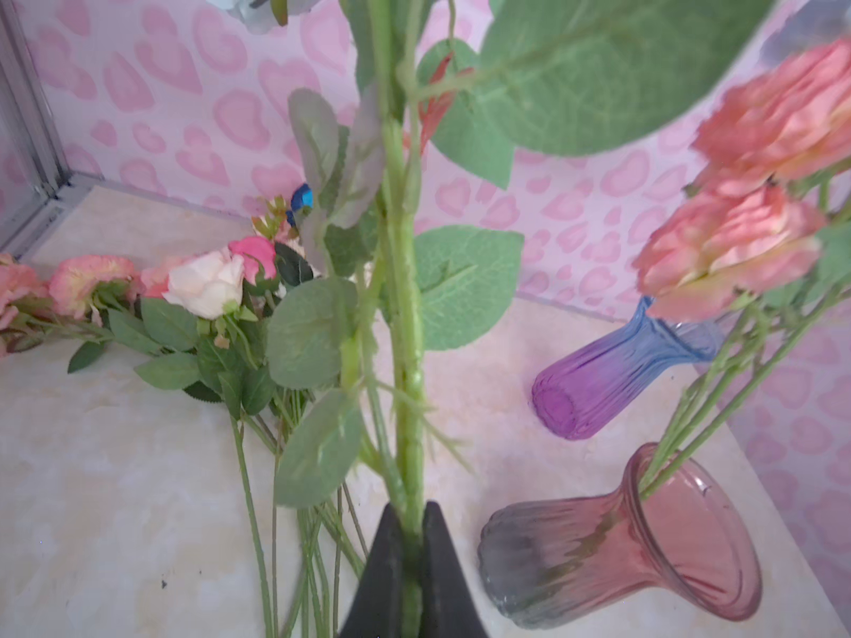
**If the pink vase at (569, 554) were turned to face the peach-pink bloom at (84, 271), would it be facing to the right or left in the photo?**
Left

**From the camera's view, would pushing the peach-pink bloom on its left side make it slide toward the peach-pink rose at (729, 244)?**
Yes

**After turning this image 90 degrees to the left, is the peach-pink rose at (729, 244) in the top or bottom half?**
Top

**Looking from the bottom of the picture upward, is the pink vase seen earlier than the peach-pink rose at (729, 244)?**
Yes

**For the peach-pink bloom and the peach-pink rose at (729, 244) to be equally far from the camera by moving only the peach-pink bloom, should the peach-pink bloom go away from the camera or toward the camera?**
Toward the camera

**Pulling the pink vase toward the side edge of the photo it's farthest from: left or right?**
Left

